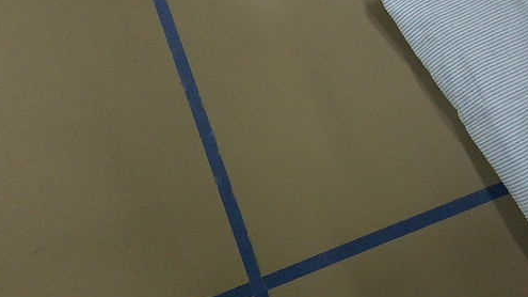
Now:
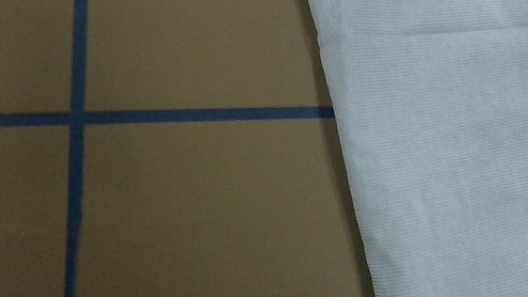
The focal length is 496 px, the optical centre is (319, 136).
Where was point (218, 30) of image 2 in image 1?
[358, 146]
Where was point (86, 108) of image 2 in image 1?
[263, 272]
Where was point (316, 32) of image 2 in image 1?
[455, 111]
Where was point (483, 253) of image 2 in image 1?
out of view
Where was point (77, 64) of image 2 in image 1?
[240, 231]
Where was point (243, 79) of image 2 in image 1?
[402, 188]
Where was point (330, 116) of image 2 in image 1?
[502, 195]
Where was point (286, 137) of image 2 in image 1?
[468, 234]
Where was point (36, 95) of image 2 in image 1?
[214, 276]
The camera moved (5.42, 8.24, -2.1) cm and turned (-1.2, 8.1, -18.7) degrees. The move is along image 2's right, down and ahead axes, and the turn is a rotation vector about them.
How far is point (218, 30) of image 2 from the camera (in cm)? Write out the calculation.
Same point in image 1: (358, 146)
Lens distortion: small
Corrected for the turn = (358, 146) rotated by (1.2, -8.1, 18.7) degrees = (285, 136)
Parallax in y = 136 − 30 = 106 px
Pixels from centre = 136 − 136 = 0 px
Depth = (focal length × move down − pixels from centre × move ahead) / parallax = (496 × 8.24 − 0 × (-2.1)) / 106 = (4087.04 − 0) / 106 = 4087.04 / 106 = 38.6 cm
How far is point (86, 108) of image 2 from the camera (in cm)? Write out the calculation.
Same point in image 1: (263, 272)
Lens distortion: small
Corrected for the turn = (263, 272) rotated by (1.2, -8.1, 18.7) degrees = (151, 228)
Parallax in y = 228 − 108 = 120 px
Pixels from centre = 228 − 136 = 92 px
Depth = (focal length × move down − pixels from centre × move ahead) / parallax = (496 × 8.24 − 92 × (-2.1)) / 120 = (4087.04 − (-193.2)) / 120 = 4280.24 / 120 = 35.7 cm
